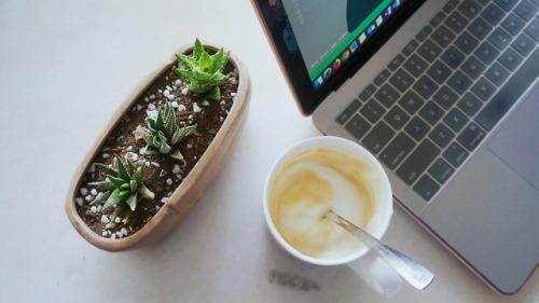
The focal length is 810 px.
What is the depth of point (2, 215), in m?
0.65
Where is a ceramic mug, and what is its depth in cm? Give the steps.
Location: (337, 193)
Edges: (291, 147), (390, 295)
Apparent size = sqrt((390 - 291)^2 + (295 - 147)^2) = 178 px
Physical size: about 13.6 cm
Depth = focal length * physical size / apparent size = 810 * 13.6 / 178 = 61.9 cm
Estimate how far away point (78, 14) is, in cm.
70.9
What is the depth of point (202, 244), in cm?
64.7
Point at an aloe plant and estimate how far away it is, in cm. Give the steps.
Location: (122, 188)
Edges: (116, 154), (124, 221)
Apparent size = sqrt((124 - 116)^2 + (221 - 154)^2) = 67 px
Physical size: about 4.8 cm
Depth = focal length * physical size / apparent size = 810 * 4.8 / 67 = 58.0 cm
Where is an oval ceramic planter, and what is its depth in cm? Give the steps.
Location: (188, 183)
Edges: (95, 244), (248, 73)
Apparent size = sqrt((248 - 95)^2 + (244 - 73)^2) = 229 px
Physical size: about 16.9 cm
Depth = focal length * physical size / apparent size = 810 * 16.9 / 229 = 59.8 cm
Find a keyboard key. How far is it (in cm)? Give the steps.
Location: (417, 162)
Edges: (402, 179), (433, 145)
Apparent size = sqrt((433 - 402)^2 + (179 - 145)^2) = 46 px
Physical size: about 3.7 cm
Depth = focal length * physical size / apparent size = 810 * 3.7 / 46 = 65.2 cm
